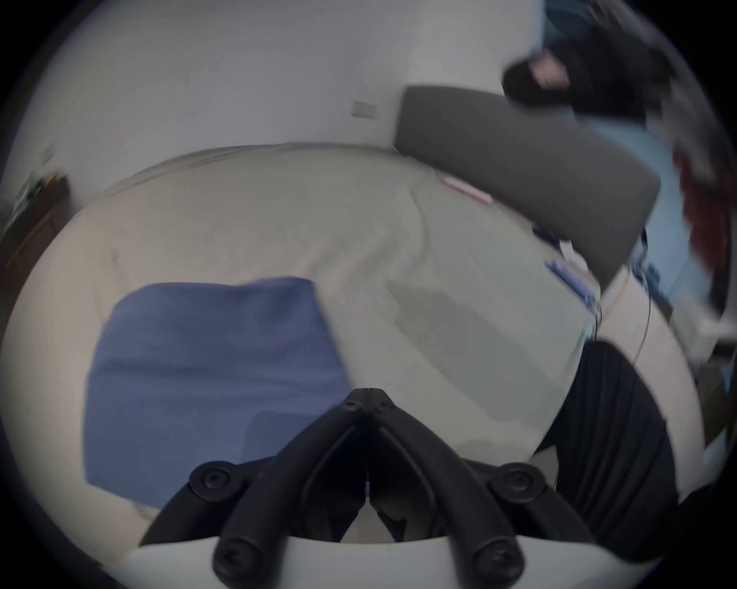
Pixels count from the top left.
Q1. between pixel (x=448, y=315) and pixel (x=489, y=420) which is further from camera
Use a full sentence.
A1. In this photo, of pixel (x=448, y=315) and pixel (x=489, y=420), the more distant one is pixel (x=448, y=315).

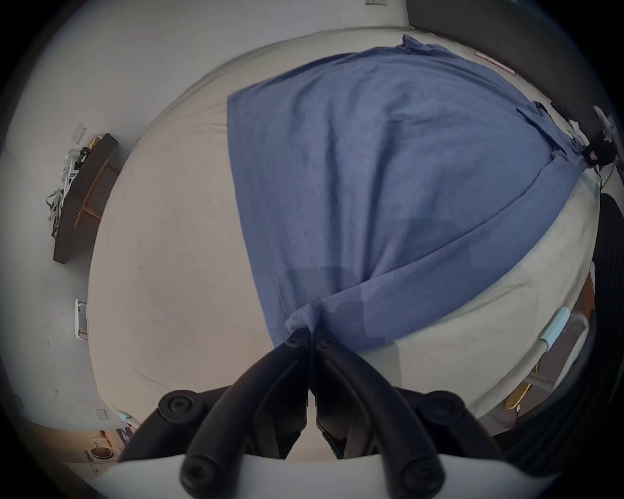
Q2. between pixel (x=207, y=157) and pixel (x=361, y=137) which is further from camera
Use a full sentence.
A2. In this photo, of pixel (x=207, y=157) and pixel (x=361, y=137), the more distant one is pixel (x=207, y=157).

